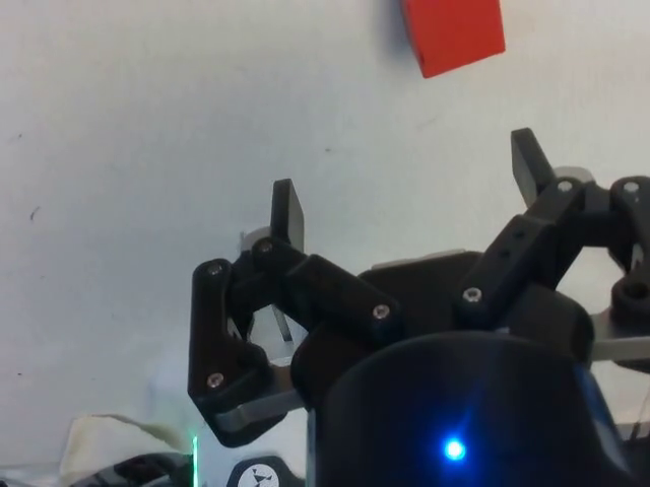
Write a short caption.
An open black gripper faces a red block on a white surface.
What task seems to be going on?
Reaching to pick something up
Could you figure out which of the spot at pixel <78, 290> and the spot at pixel <471, 77> is farther away?
I think the spot at pixel <78, 290>.
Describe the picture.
A black robotic gripper with open fingers and a glowing blue light is over a white surface, with a red block near the top edge.
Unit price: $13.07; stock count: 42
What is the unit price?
$13.07
Distance of the red cube at <453, 33> relative to the spot at pixel <166, 385>? No need to be exact.
The distance is about 18 inches.
From this vantage point, how far off is the red cube at <453, 33>? No need to be exact.
The depth is 14 inches.
Less than 10 inches between the lens and the spot at pixel <30, 148>?
No.
